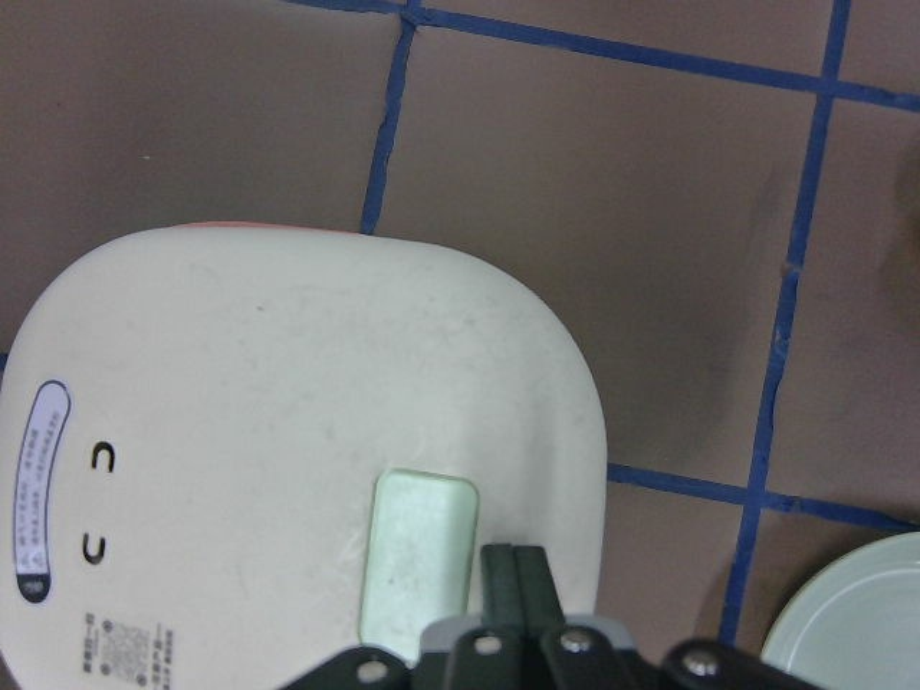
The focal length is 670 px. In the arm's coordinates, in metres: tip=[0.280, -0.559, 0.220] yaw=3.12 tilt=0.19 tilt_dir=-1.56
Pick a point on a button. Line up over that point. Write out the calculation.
Button: at (419, 554)
Spot straight below the gripper: (488, 475)
Error right in the image ≈ -0.025 m
Error up in the image ≈ 0.000 m
Image right, in the arm's axes = (cos(yaw), sin(yaw)) = (cos(3.12), sin(3.12)) = (-1.000, 0.022)
Image up, in the arm's axes = (-sin(yaw), cos(yaw)) = (-0.022, -1.000)
Move = error right * image right + error up * image up = -0.025 * (-1.000, 0.022) + 0.000 * (-0.022, -1.000) = (0.025, -0.001) m
Goal = tip + move = (0.280, -0.559) + (0.025, -0.001) = (0.305, -0.560) m
Distance to move = sqrt(0.025^2 + (-0.001)^2) = 0.025 m
Lined up already (within 0.02 m)? 0.025 >= 0.02, so no
